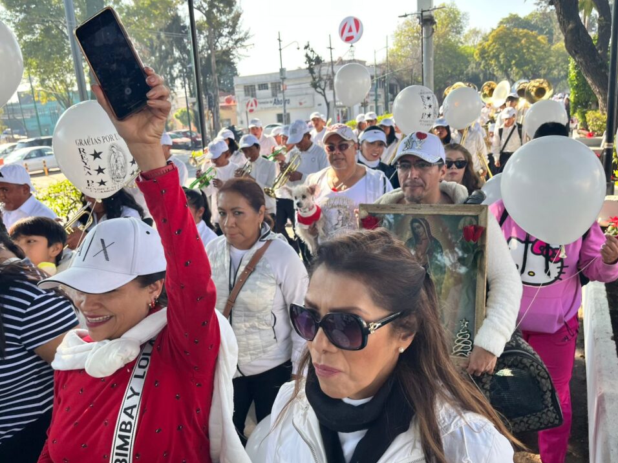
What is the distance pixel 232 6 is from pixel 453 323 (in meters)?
40.5

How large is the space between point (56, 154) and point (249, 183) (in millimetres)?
1693

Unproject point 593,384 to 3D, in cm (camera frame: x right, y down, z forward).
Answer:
(207, 111, 355)

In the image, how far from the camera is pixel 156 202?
151 cm

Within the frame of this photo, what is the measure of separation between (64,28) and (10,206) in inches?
308

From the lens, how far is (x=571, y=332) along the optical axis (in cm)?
311

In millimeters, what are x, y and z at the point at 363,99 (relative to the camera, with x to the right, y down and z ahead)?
(1147, -2782, 10235)

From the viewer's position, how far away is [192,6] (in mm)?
7747

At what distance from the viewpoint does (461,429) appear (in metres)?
1.41

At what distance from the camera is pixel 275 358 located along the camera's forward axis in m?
3.07

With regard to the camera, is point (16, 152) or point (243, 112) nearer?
point (16, 152)

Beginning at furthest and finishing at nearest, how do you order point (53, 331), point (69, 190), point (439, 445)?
point (69, 190) > point (53, 331) > point (439, 445)

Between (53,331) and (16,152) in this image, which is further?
(16,152)

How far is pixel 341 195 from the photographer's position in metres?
4.54

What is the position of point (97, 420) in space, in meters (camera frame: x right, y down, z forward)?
(-0.75, 0.68, 1.76)

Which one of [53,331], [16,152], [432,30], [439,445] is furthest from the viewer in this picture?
[16,152]

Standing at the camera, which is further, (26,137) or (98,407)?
(26,137)

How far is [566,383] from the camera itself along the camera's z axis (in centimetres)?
311

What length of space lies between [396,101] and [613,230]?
3.67 metres

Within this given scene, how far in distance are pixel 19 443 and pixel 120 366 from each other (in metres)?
0.96

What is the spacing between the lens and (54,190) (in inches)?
347

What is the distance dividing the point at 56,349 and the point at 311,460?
4.30 feet

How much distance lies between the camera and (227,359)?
72.4 inches
